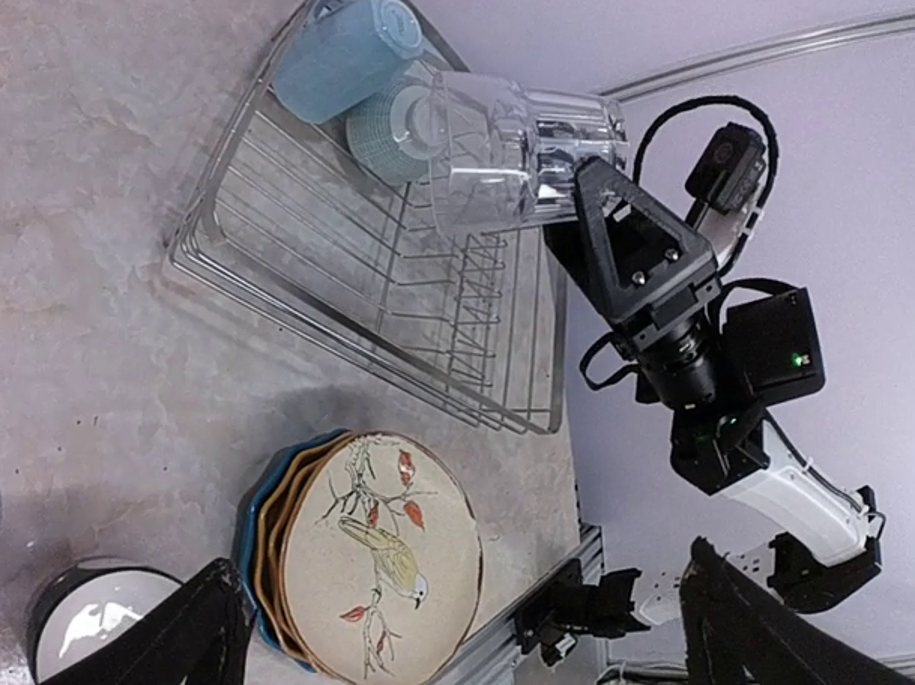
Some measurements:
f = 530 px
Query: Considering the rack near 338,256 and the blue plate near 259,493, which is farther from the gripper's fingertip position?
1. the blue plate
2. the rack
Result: 2
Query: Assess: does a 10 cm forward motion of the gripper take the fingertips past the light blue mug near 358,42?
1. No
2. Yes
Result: 1
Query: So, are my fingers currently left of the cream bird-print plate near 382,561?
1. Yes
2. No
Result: 2
